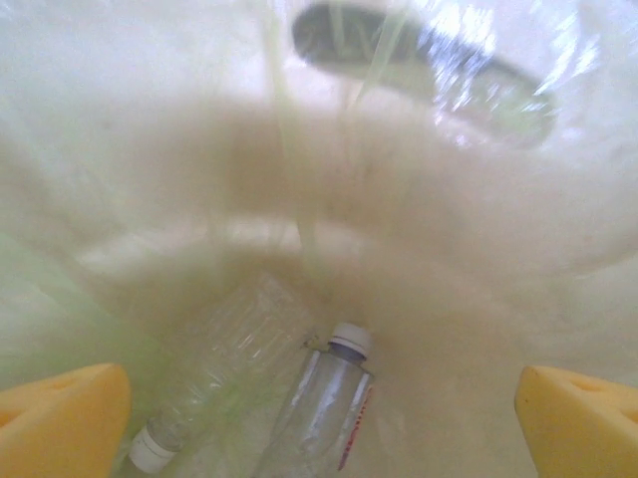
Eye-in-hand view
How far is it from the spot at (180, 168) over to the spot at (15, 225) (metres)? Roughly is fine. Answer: Just about 0.07 m.
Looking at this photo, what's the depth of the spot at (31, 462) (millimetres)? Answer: Its depth is about 64 mm.
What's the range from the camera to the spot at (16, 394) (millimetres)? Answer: The camera is 74 mm from the spot at (16, 394).
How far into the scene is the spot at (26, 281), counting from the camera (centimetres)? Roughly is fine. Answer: That's 16 cm.
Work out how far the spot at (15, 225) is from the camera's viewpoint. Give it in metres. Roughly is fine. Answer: 0.15 m, roughly.
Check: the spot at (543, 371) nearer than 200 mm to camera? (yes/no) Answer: Yes.
